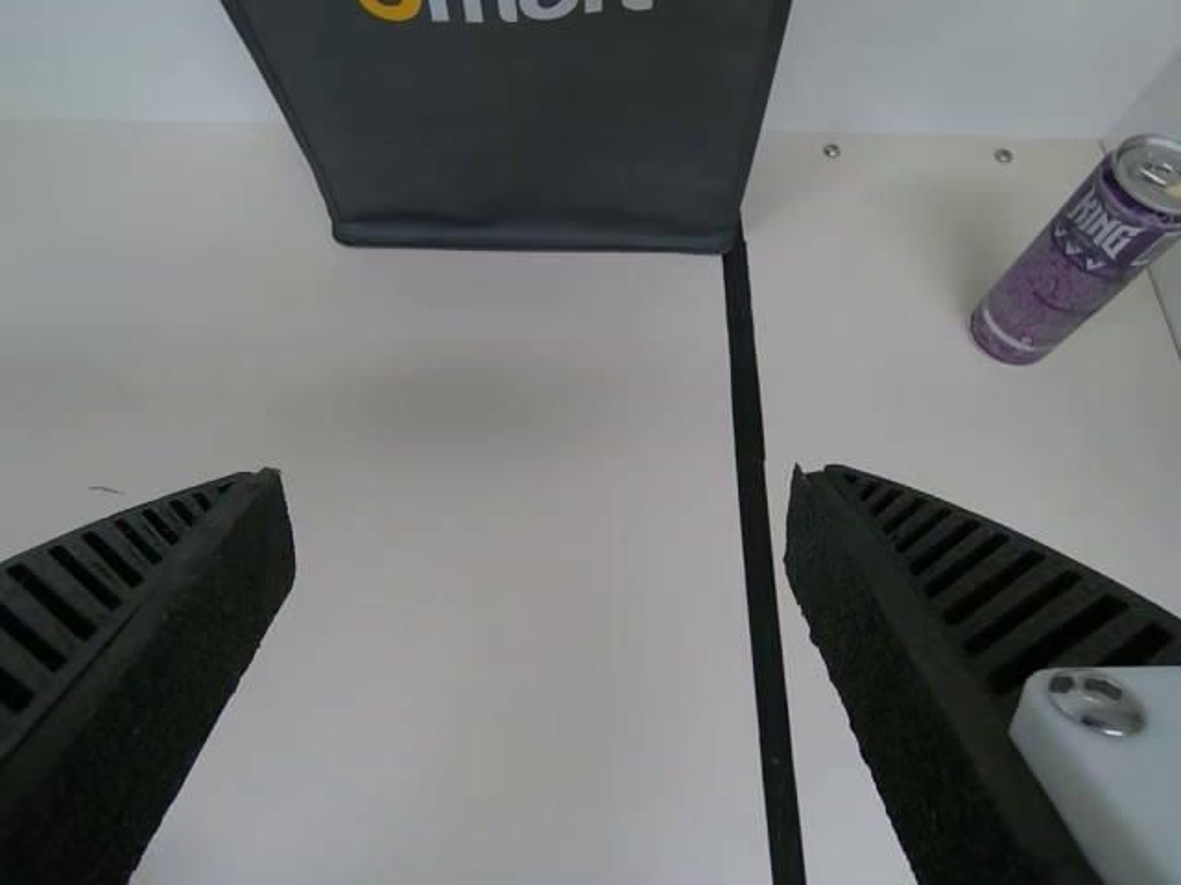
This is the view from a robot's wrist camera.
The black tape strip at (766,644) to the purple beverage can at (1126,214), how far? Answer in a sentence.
The 3D distance between the black tape strip at (766,644) and the purple beverage can at (1126,214) comes to 30.1cm.
